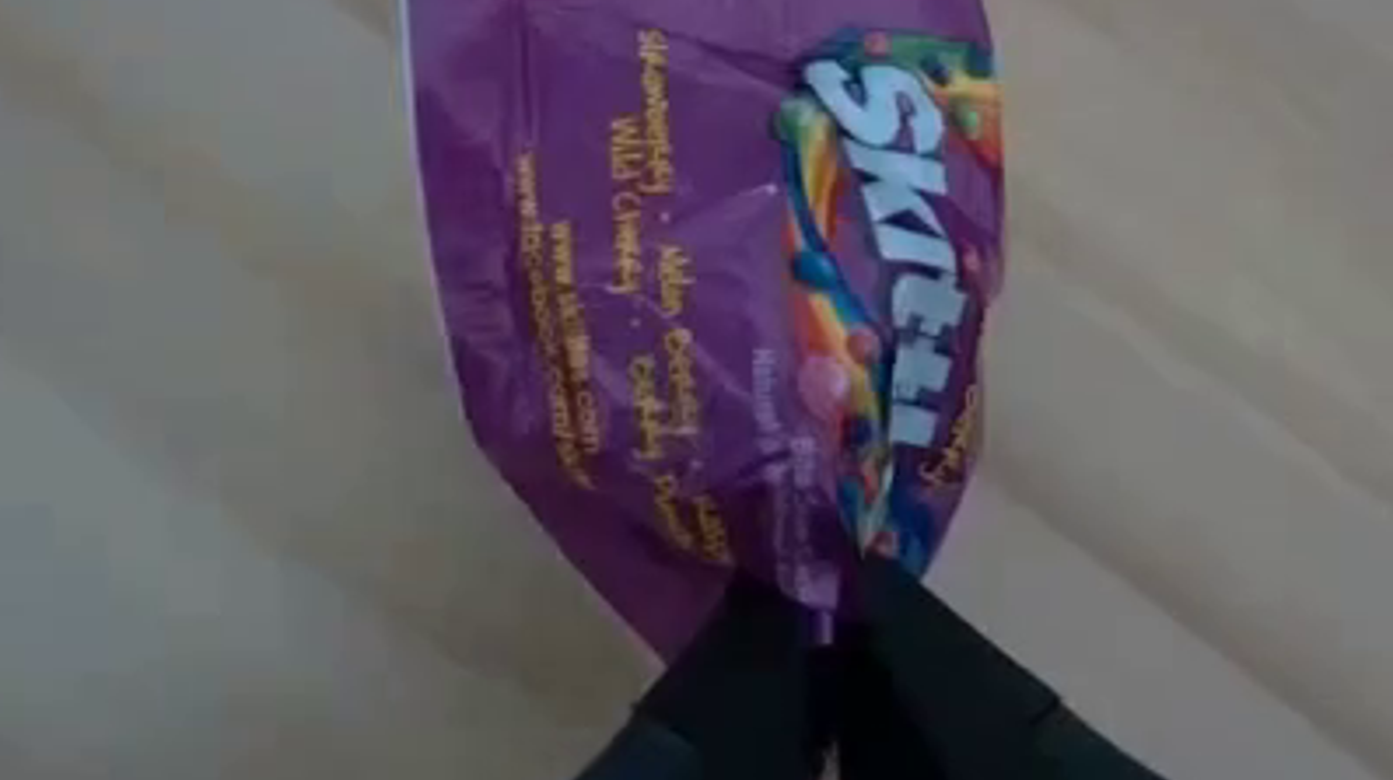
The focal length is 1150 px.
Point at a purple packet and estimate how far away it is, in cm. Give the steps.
Pixel: (712, 110)
Endpoints: (442, 296), (998, 268)
Apparent span = sqrt((998 - 442)^2 + (296 - 268)^2) = 557 px
True span ≈ 5.1 cm
Distance from the camera = focal length * true span / apparent span = 1150 * 5.1 / 557 = 10.5 cm
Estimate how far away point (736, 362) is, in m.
0.10
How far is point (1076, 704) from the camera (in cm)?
13.0
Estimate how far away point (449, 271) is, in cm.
10.2
